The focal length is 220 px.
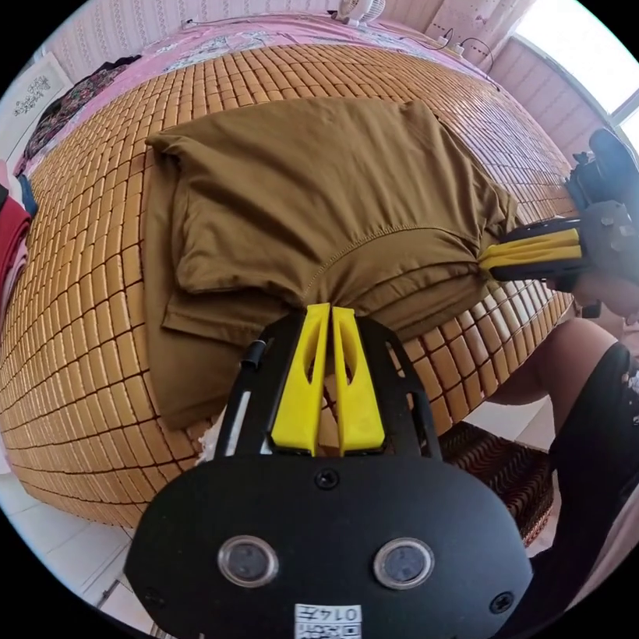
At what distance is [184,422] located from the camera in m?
0.186

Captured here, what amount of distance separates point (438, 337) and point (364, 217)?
164 mm

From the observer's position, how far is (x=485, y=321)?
0.770 feet

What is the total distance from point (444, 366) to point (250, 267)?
23.7cm

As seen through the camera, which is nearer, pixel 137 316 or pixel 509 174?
pixel 137 316

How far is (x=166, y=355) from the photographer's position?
7.68 inches

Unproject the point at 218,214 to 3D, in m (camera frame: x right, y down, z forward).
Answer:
(-0.118, -0.118, 0.220)

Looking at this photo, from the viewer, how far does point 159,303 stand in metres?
0.201

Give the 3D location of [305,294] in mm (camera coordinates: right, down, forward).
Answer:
(-14, -24, 217)

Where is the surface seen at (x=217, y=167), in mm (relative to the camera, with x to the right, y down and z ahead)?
(-138, -196, 230)

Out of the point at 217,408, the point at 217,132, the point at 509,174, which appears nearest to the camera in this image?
the point at 217,408

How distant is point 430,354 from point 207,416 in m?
0.241

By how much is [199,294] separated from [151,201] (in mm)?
162

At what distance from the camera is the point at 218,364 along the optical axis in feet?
0.655

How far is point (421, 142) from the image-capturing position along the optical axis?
10.76 inches

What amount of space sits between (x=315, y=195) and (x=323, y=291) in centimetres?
12.0

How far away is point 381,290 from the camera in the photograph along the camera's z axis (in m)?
0.226

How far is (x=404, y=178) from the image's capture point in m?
0.253

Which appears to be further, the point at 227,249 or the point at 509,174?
the point at 509,174

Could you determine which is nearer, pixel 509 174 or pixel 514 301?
pixel 514 301

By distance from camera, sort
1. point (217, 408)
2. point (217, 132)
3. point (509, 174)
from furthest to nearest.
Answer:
point (509, 174)
point (217, 132)
point (217, 408)

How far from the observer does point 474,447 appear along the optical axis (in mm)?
439

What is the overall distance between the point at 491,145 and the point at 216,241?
2.062ft
